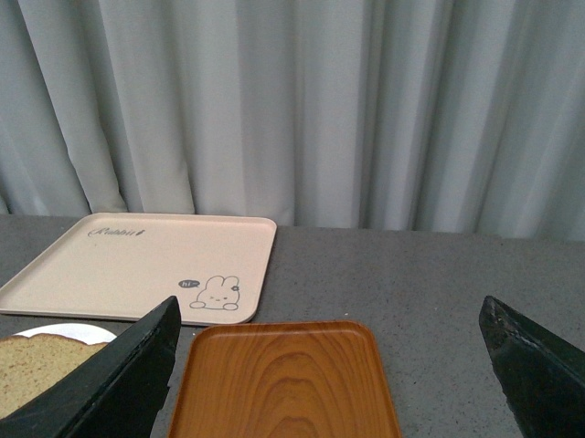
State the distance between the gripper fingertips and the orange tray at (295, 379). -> 33.6 centimeters from the fingertips.
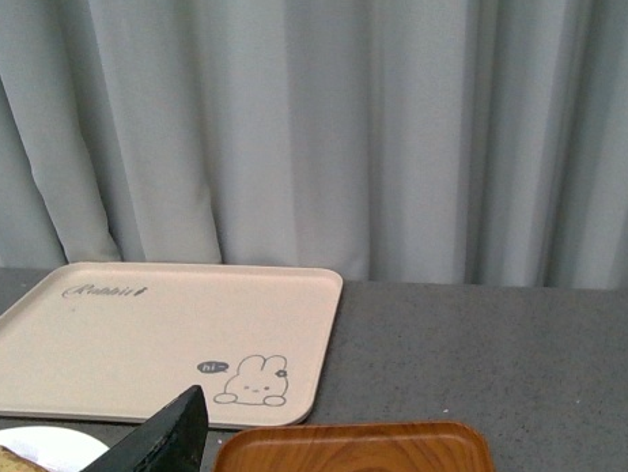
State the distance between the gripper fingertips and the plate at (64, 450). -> 42.7 centimeters from the fingertips.
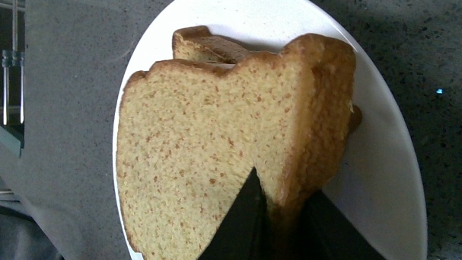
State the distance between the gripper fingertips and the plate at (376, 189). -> 4.3 centimeters from the fingertips.
